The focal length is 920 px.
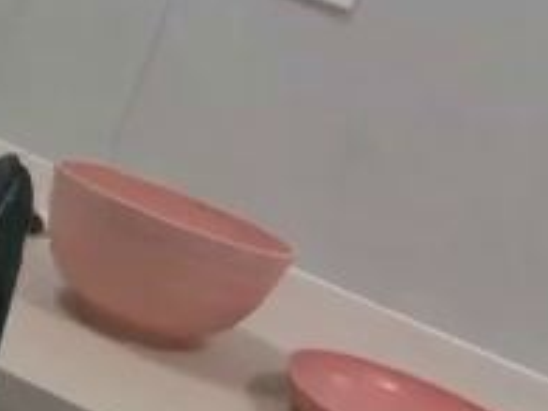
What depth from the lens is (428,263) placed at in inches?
37.30

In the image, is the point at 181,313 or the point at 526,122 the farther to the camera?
the point at 526,122

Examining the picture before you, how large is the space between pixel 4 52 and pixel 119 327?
2.215ft

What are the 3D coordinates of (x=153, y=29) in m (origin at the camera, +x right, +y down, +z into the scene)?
(-0.134, -0.196, 1.030)

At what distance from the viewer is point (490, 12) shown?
0.926 m

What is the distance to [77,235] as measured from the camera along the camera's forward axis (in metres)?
0.495

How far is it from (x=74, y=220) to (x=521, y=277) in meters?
0.558

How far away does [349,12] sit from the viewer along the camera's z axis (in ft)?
3.173

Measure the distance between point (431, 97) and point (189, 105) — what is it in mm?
266

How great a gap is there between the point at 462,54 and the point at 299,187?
8.65 inches

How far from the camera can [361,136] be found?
96.5cm

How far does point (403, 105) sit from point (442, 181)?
0.293 ft

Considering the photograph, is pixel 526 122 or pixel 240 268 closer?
pixel 240 268

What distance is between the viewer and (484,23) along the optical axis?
3.045ft

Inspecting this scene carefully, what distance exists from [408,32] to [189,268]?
553mm

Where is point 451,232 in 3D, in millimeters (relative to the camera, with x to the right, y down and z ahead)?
(183, 28, 940)

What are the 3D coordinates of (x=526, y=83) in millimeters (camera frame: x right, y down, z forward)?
(256, -123, 917)

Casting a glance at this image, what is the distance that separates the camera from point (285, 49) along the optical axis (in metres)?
0.987

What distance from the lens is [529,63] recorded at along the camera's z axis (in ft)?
3.005

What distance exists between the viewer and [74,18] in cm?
105.7
